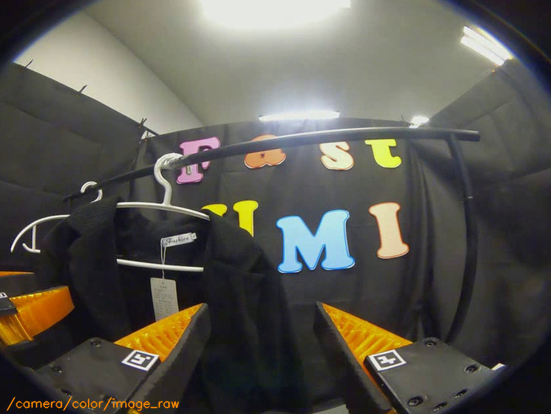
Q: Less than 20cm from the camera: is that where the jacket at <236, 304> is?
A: No.
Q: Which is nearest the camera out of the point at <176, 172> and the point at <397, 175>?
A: point at <397, 175>
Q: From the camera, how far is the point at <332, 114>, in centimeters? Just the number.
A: 237.2
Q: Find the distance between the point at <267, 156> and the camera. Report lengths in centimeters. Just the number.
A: 114.2
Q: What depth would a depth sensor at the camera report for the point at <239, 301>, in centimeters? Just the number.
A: 29.8
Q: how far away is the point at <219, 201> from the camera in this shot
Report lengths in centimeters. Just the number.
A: 108.2
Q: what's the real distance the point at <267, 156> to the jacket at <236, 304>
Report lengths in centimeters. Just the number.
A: 97.9
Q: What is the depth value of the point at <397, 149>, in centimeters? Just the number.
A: 102.4
